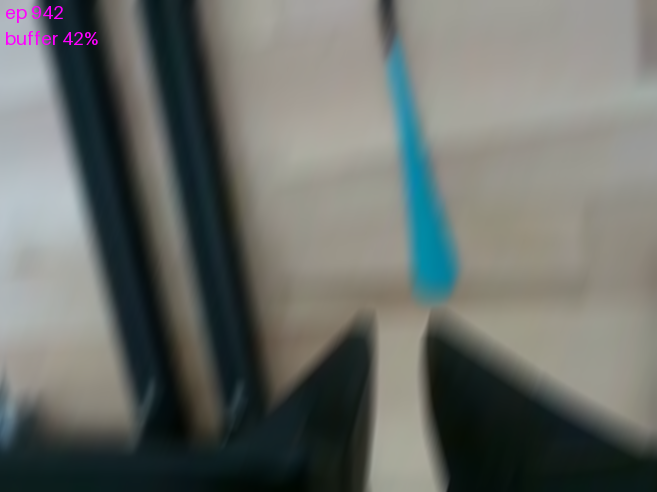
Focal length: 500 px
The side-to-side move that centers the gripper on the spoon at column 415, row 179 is 2.1cm to the right.
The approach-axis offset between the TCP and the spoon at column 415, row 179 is 12.9cm.
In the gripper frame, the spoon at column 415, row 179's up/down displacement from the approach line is 1.3cm up.
